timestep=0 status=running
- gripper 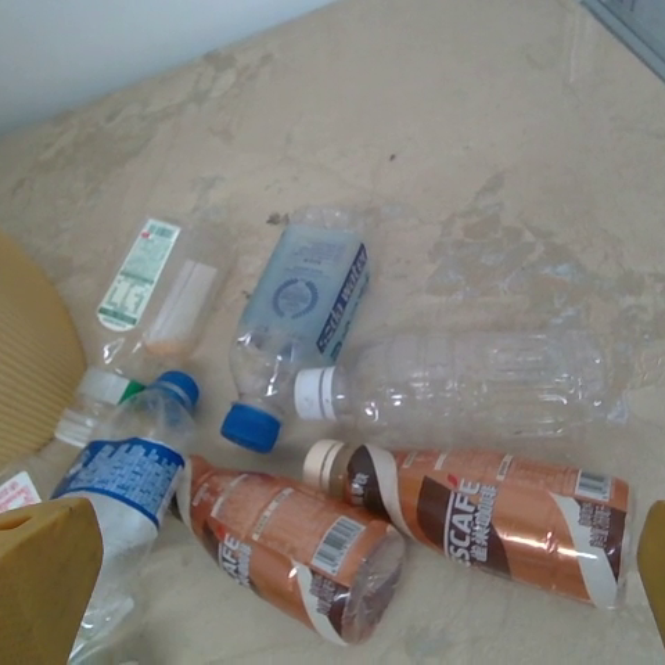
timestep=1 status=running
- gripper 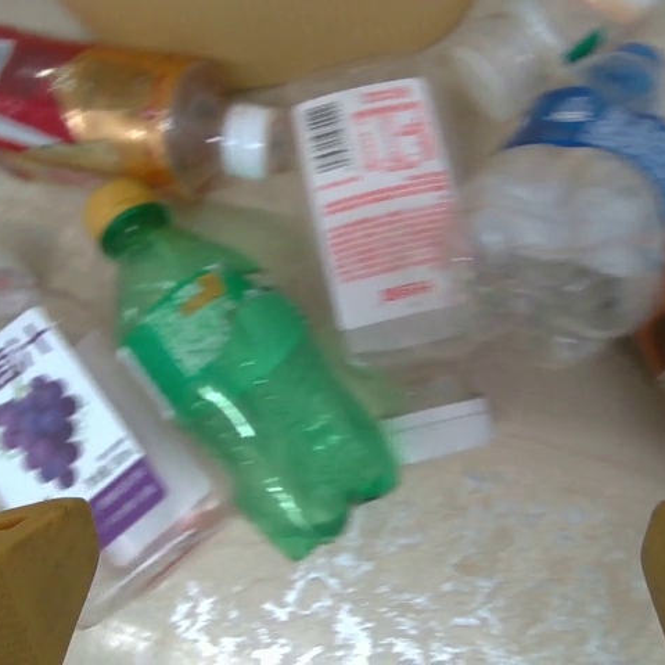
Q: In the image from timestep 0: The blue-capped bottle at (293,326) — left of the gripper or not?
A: yes
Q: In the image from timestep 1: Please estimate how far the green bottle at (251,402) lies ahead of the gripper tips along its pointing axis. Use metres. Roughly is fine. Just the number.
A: 0.08
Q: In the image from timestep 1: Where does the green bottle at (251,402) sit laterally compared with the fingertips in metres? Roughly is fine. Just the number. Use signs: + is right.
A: -0.04
